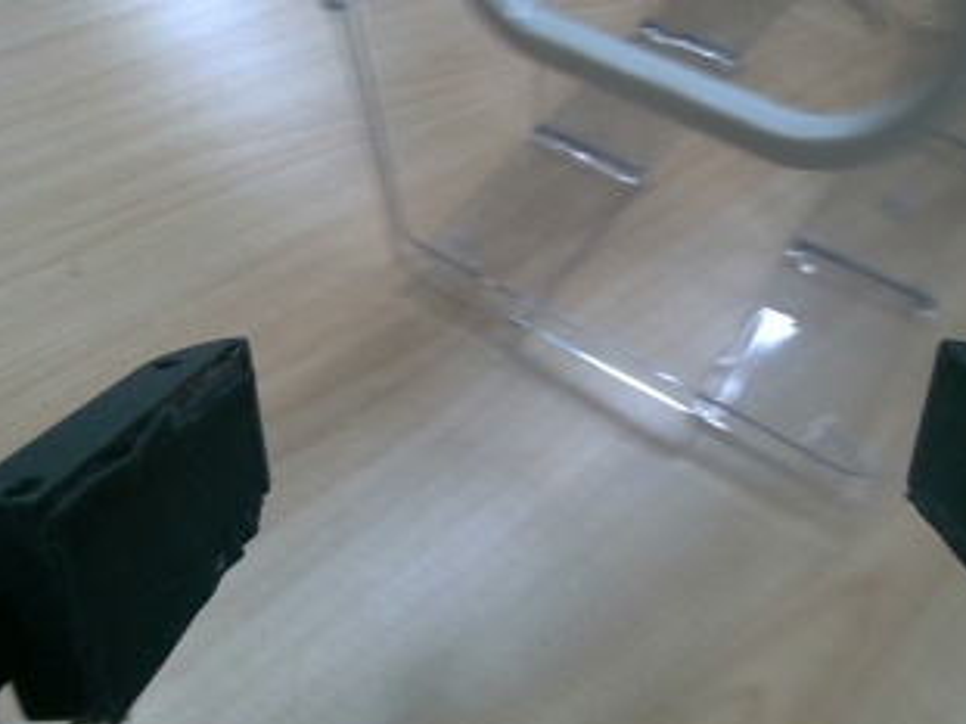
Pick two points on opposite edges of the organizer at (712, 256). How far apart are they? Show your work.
Actual span ~ 18.3 cm
Edge pixels: (396, 240), (952, 240)
Span in the image = 952 - 396 = 556 px
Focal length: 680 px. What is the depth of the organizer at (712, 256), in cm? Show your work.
Distance from the camera = focal length * actual span / span in the image = 680 * 18.3 / 556 = 22.4 cm
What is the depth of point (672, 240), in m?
0.219
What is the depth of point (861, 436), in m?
0.184
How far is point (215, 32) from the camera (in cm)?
26.9
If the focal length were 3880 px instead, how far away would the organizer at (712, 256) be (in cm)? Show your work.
Distance from the camera = focal length * actual span / span in the image = 3880 * 18.3 / 556 = 127.7 cm
